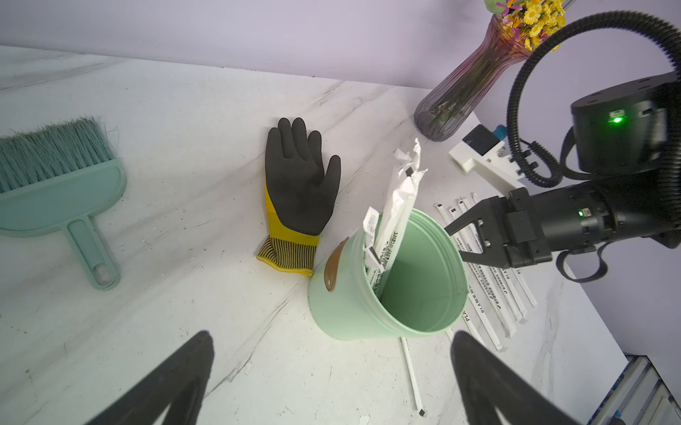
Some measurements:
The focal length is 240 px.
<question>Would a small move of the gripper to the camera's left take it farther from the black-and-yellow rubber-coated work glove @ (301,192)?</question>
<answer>No</answer>
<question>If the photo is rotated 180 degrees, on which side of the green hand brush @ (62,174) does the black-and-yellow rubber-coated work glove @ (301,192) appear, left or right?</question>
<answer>Left</answer>
